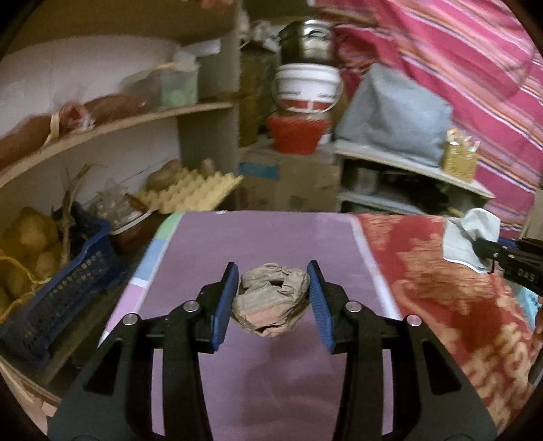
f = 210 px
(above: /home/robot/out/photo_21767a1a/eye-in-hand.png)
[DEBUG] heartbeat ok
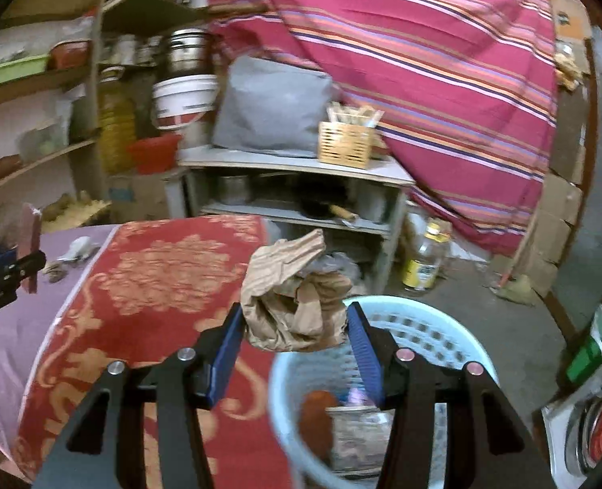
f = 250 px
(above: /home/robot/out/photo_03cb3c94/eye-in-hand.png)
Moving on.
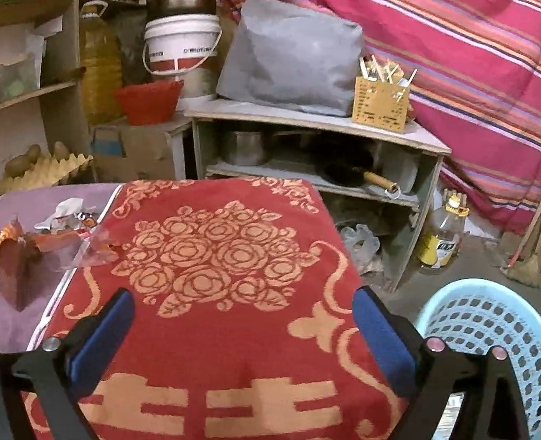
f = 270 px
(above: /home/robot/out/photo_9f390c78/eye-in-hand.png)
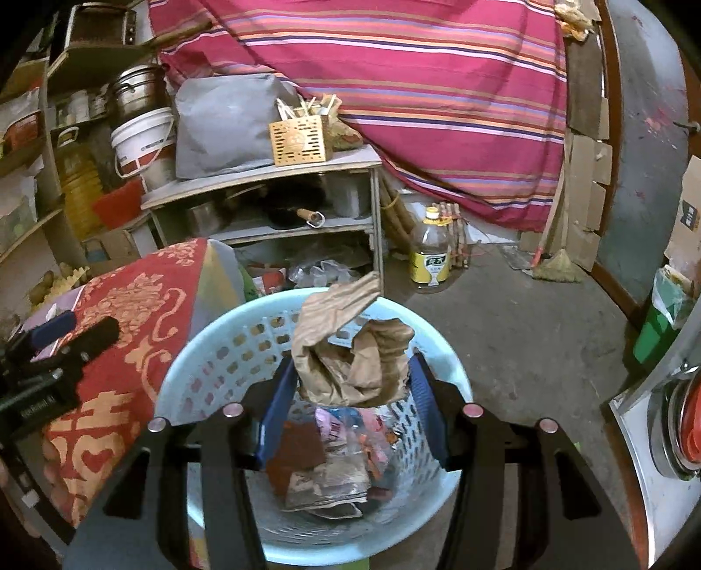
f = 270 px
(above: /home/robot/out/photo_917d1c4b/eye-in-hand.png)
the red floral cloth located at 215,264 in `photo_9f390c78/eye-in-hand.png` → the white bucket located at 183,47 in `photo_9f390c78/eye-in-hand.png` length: 0.832 meters
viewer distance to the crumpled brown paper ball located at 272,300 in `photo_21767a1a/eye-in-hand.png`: 0.100 meters
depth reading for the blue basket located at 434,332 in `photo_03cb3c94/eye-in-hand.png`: 0.284 meters
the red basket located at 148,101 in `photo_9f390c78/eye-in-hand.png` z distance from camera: 0.678 meters
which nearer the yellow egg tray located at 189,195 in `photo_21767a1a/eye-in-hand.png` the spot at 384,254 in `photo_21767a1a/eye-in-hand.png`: the spot at 384,254 in `photo_21767a1a/eye-in-hand.png`
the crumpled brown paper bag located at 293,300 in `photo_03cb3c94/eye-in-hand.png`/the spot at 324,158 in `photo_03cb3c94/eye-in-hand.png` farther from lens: the spot at 324,158 in `photo_03cb3c94/eye-in-hand.png`
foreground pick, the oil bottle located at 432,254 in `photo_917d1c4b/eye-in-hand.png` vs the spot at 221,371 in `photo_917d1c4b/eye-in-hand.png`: the spot at 221,371 in `photo_917d1c4b/eye-in-hand.png`
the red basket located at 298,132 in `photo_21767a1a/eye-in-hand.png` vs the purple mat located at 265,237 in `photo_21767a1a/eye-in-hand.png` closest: the purple mat
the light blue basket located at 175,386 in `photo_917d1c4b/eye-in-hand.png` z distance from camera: 0.186 meters
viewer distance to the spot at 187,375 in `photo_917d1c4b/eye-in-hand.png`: 0.205 meters
